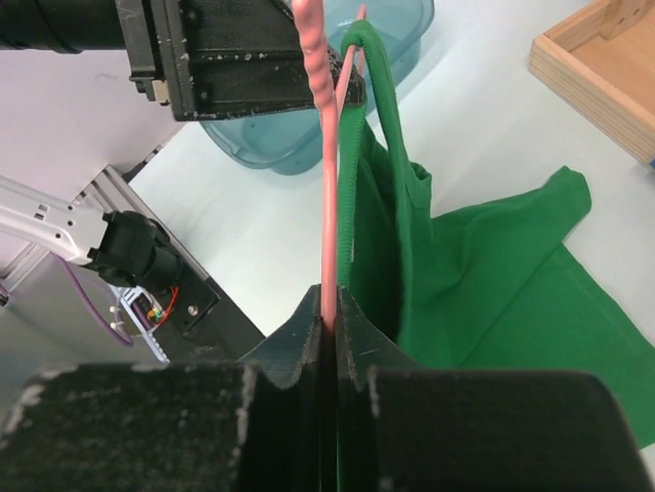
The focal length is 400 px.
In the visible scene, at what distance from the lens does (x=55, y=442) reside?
31mm

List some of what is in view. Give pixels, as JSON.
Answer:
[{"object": "green strap", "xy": [359, 123]}, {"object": "hanger wire", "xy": [325, 153]}]

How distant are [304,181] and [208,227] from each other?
168 mm

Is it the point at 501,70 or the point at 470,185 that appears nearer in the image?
the point at 470,185

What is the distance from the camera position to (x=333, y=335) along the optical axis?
0.104m

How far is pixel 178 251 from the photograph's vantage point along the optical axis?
24.43 inches

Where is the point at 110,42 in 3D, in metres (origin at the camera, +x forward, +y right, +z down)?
(0.180, -0.101, -0.094)

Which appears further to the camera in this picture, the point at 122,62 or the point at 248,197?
the point at 122,62

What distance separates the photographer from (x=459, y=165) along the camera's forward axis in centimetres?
53.1

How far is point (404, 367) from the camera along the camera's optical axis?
77mm

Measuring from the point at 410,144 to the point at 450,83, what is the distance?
117 mm

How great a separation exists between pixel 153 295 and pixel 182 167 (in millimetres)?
237

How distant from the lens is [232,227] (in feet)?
2.007

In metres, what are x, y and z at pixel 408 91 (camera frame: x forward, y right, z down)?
(0.608, 0.117, -0.239)

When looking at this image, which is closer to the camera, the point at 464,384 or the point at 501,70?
the point at 464,384

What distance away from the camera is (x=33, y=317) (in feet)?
2.200

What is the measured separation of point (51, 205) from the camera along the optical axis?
0.435 metres

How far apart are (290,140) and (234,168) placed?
0.102 meters
